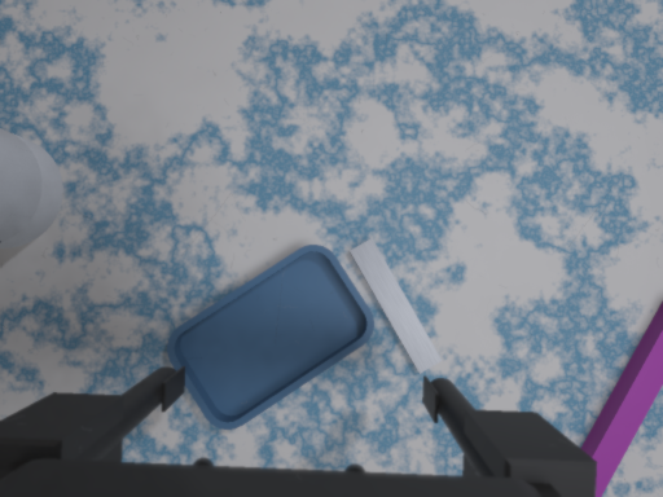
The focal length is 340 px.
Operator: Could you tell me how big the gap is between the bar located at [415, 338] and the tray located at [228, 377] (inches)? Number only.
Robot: 0.3
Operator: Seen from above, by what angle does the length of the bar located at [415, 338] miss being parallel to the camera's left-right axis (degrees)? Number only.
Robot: 60
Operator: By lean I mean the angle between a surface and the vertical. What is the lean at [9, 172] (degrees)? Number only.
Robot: 0
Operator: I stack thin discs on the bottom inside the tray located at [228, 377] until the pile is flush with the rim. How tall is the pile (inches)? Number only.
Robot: 0.3
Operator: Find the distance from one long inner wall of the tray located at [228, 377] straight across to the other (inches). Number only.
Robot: 2.2
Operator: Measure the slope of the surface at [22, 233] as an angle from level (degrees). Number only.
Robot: 89
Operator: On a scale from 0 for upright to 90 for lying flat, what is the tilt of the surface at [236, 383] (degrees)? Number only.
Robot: 90
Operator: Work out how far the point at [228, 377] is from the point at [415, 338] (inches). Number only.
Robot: 4.2
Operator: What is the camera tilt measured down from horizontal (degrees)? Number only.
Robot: 87
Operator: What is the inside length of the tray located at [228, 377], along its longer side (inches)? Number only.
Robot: 3.8
